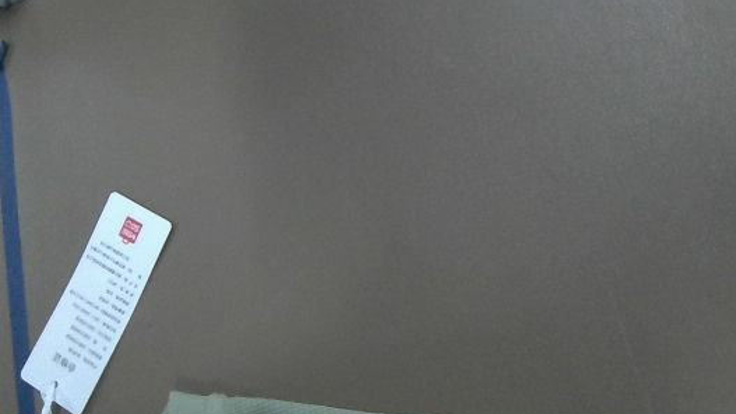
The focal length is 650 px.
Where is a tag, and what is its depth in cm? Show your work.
Pixel: (73, 351)
Opposite edges: (56, 382), (144, 208)
Apparent size = √((144 − 56)² + (382 − 208)²) = 195 px
Physical size ≈ 9.3 cm
Depth = focal length × physical size ÷ apparent size = 650 × 9.3 ÷ 195 = 31.0 cm
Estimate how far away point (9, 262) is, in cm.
32.6
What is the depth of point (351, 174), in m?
0.287
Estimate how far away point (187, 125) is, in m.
0.312
